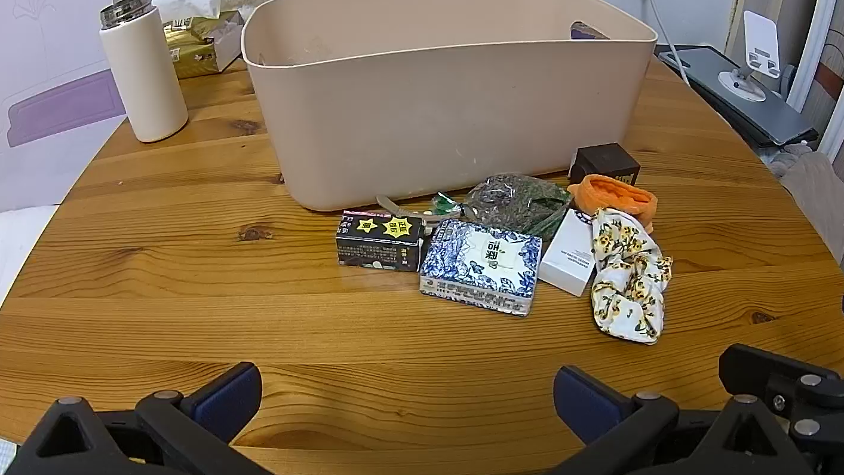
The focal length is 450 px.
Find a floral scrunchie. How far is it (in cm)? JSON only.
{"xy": [630, 278], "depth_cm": 24.0}
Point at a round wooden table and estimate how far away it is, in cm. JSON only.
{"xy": [170, 302], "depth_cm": 26.2}
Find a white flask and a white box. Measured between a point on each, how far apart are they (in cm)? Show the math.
White flask: pixel (143, 69), depth ≈ 34.7 cm
White box: pixel (568, 254), depth ≈ 26.1 cm
Offset across the image ≈ 40.1 cm
Depth offset = 34.7 − 26.1 = 8.6 cm
Straight-line distance = √(offset across the image² + depth offset²) = √(40.1² + 8.6²) = 41.0 cm
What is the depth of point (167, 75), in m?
0.374
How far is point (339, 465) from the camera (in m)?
0.194
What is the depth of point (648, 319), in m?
0.223
